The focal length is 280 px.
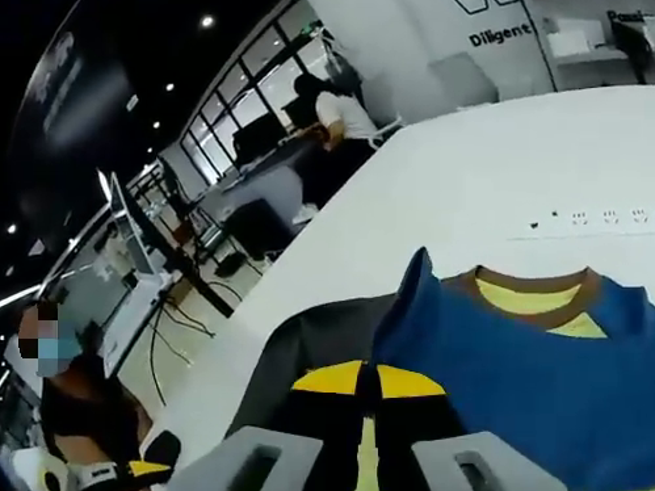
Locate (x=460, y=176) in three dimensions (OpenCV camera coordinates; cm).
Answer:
(23.3, -12.3, 43.9)

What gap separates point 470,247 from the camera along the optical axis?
302mm

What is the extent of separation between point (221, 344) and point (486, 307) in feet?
1.410

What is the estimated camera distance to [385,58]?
182.0 centimetres

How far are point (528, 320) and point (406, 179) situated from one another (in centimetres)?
41.8

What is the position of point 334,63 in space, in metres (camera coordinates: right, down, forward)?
(0.011, -1.562, 2.019)

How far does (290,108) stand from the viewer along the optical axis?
335.1 cm

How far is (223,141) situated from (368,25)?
4.017 meters

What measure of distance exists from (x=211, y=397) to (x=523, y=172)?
0.593 m

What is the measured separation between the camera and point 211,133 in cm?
493.7

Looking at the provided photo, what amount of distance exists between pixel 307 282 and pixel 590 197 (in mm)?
438

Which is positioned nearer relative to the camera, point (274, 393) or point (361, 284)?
point (274, 393)

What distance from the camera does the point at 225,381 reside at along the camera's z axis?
366 mm

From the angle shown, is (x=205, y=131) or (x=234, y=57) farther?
(x=205, y=131)

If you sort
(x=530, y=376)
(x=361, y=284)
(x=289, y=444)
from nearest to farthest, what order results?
(x=289, y=444) < (x=530, y=376) < (x=361, y=284)

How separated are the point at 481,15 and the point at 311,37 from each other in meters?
2.087

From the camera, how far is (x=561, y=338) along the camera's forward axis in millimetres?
150

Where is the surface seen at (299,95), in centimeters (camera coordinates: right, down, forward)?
(-21.9, -104.6, 173.3)

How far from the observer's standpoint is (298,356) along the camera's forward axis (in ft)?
1.020

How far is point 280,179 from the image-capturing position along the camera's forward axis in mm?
2043

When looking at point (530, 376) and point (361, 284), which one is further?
point (361, 284)

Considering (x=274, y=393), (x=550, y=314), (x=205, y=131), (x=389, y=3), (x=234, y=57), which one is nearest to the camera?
(x=550, y=314)

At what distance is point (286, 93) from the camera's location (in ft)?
11.424
